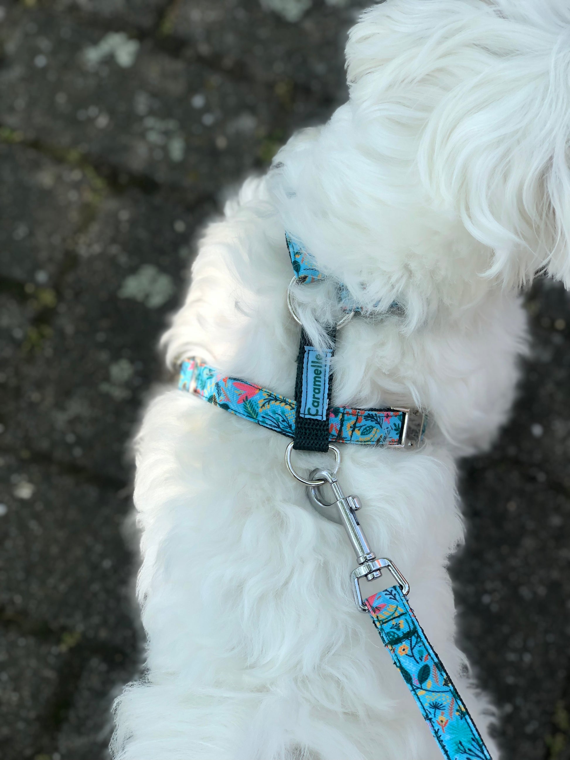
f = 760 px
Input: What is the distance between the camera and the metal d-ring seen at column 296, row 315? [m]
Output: 0.392 m
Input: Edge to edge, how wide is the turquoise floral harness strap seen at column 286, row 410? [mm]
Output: 18 mm
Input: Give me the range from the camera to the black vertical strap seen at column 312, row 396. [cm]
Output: 38.1 cm
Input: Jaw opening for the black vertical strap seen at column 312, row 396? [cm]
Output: 1.7 cm
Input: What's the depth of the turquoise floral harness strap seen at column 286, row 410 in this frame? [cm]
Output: 38.3 cm
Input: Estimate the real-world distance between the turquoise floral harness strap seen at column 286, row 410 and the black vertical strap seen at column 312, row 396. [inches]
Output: 0.6 in
